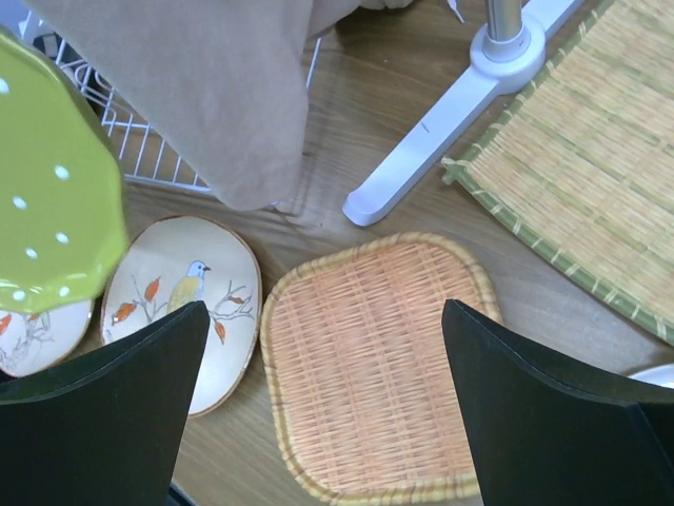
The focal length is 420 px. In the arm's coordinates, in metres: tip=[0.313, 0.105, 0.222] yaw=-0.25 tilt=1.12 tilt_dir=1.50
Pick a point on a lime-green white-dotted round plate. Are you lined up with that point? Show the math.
Lime-green white-dotted round plate: pixel (61, 216)
Where the gripper would land, going straight down: (421, 328)
Error right in the image ~ -0.180 m
Error up in the image ~ 0.066 m
Image right, in the arm's axes = (cos(yaw), sin(yaw)) = (cos(-0.25), sin(-0.25)) = (0.969, -0.247)
Image up, in the arm's axes = (-sin(yaw), cos(yaw)) = (0.247, 0.969)
Move = error right * image right + error up * image up = -0.180 * (0.969, -0.247) + 0.066 * (0.247, 0.969) = (-0.158, 0.108) m
Target = tip + move = (0.313, 0.105) + (-0.158, 0.108) = (0.155, 0.213) m
Distance to move = sqrt((-0.158)**2 + 0.108**2) = 0.191 m
Lined up (within 0.02 m)? 0.191 >= 0.02, so no
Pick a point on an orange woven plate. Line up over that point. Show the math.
Orange woven plate: pixel (371, 432)
Where the gripper would land, going straight down: (421, 328)
Error right in the image ~ -0.045 m
Error up in the image ~ -0.081 m
Image right, in the arm's axes = (cos(yaw), sin(yaw)) = (cos(-0.25), sin(-0.25)) = (0.969, -0.247)
Image up, in the arm's axes = (-sin(yaw), cos(yaw)) = (0.247, 0.969)
Move = error right * image right + error up * image up = -0.045 * (0.969, -0.247) + (-0.081) * (0.247, 0.969) = (-0.064, -0.067) m
Target = tip + move = (0.313, 0.105) + (-0.064, -0.067) = (0.249, 0.038) m
Distance to move = sqrt((-0.064)**2 + (-0.067)**2) = 0.093 m
Lined up before moving (within 0.02 m)? 0.093 >= 0.02, so no
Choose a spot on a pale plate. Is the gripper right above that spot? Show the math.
Pale plate: pixel (162, 274)
Where the gripper would land, going straight down: (421, 328)
Error right in the image ~ -0.270 m
Error up in the image ~ 0.064 m
Image right, in the arm's axes = (cos(yaw), sin(yaw)) = (cos(-0.25), sin(-0.25)) = (0.969, -0.247)
Image up, in the arm's axes = (-sin(yaw), cos(yaw)) = (0.247, 0.969)
Move = error right * image right + error up * image up = -0.270 * (0.969, -0.247) + 0.064 * (0.247, 0.969) = (-0.246, 0.129) m
Target = tip + move = (0.313, 0.105) + (-0.246, 0.129) = (0.067, 0.234) m
Distance to move = sqrt((-0.246)**2 + 0.129**2) = 0.278 m
Lined up (within 0.02 m)? 0.278 >= 0.02, so no
